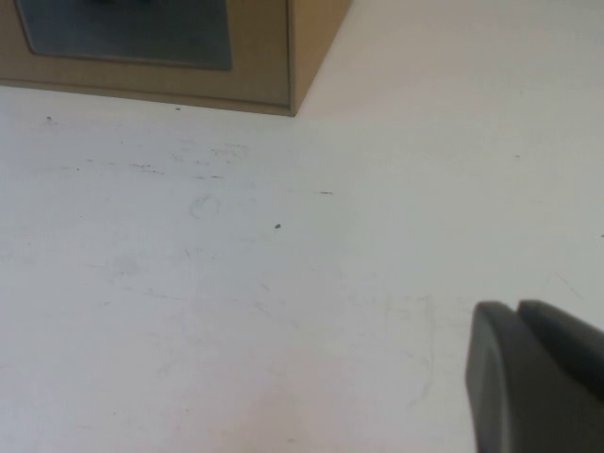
distance the surface at (490,139) to the surface at (243,254): 21.7 centimetres
distance the surface at (278,114) to the surface at (507,401): 40.8 centimetres
distance the surface at (176,123) to the surface at (81,200): 11.4 centimetres
the surface at (176,123) depth value: 46.6 centimetres
the surface at (278,114) z distance from camera: 46.8 centimetres
